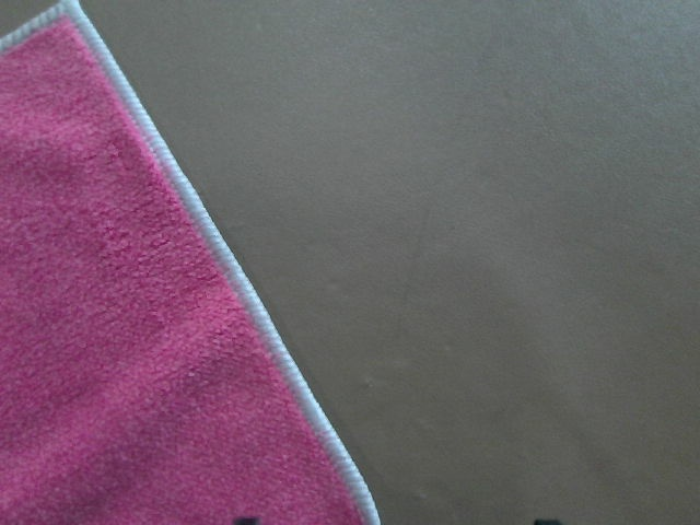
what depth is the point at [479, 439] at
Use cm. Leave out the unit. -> 16.9
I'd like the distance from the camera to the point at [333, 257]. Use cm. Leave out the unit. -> 17.8
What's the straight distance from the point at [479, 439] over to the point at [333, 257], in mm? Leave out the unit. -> 79
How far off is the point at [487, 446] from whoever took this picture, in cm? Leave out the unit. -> 16.9
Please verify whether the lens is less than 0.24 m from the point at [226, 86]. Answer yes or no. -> yes
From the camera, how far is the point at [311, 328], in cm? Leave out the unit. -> 17.6
